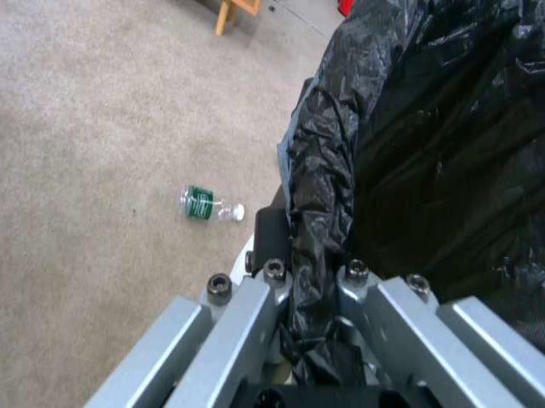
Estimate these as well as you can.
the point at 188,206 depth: 657 millimeters
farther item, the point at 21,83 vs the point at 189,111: the point at 189,111
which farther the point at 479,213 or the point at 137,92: the point at 137,92
